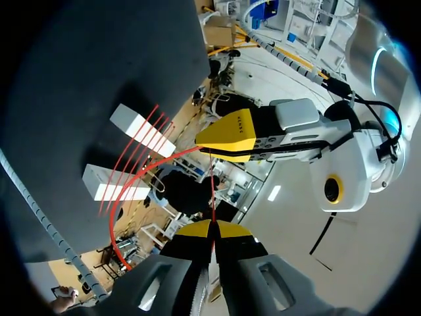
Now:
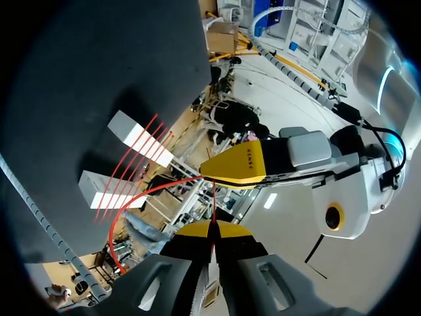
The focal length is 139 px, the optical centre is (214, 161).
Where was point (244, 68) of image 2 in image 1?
[243, 60]
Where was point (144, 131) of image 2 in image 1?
[145, 122]
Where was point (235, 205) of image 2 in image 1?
[239, 198]
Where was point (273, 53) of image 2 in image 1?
[272, 45]
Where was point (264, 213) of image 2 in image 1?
[268, 205]
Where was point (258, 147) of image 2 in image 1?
[247, 114]
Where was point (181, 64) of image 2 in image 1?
[180, 58]
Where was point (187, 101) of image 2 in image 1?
[187, 93]
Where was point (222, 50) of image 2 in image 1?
[220, 43]
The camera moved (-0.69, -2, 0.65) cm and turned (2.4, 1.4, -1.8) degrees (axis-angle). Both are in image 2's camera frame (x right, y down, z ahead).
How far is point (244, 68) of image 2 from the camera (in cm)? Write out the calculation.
Same point in image 1: (243, 60)
Lens distortion: too large to triangulate
Depth ≈ 216.3 cm
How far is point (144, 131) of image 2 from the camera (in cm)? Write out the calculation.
Same point in image 1: (145, 122)
Lens distortion: too large to triangulate
Depth ≈ 33.0 cm
